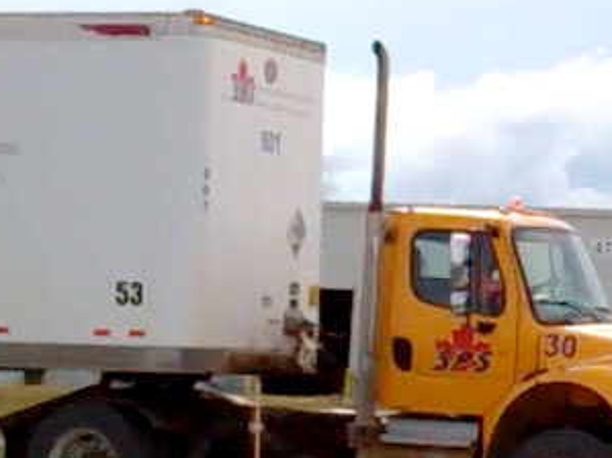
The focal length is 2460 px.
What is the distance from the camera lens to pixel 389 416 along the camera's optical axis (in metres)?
18.7

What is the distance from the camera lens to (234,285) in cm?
1882

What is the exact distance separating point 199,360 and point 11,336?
60.3 inches

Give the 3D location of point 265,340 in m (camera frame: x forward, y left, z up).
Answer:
(19.17, 0.32, -0.87)

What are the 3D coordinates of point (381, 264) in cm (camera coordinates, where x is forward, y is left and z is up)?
(1871, -58, -27)

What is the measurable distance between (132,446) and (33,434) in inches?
35.3

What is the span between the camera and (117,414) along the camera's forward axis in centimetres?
1895

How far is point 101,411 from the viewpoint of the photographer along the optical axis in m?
19.0

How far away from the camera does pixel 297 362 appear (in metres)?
19.3

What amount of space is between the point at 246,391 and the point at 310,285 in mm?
1001

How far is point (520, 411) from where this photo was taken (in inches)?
721

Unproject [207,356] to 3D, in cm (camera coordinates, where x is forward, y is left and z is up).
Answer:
(1848, 74, -96)

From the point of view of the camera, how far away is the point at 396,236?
18.7 meters

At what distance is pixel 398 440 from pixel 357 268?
24357 millimetres

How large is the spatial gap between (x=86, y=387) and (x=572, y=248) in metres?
4.00

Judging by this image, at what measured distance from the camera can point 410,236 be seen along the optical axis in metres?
18.7

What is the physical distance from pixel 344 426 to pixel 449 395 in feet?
2.86

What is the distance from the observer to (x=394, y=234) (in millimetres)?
18749
